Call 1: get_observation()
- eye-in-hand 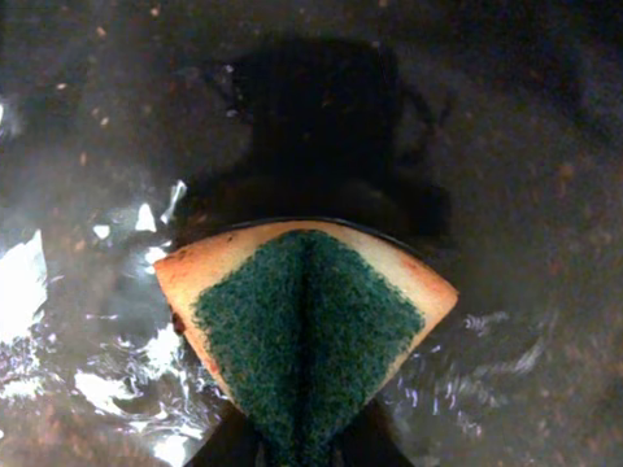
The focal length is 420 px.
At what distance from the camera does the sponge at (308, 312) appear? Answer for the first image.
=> Approx. 0.070 m.
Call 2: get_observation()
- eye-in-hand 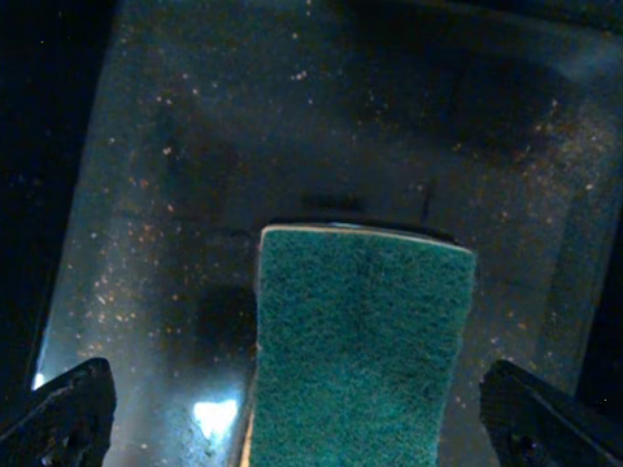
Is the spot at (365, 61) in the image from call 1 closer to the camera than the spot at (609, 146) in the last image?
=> Yes.
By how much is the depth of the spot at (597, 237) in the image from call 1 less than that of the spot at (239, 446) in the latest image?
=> 0.046 m.
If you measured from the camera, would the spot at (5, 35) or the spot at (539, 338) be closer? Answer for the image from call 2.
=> The spot at (5, 35).
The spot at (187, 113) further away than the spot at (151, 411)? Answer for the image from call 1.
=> No.
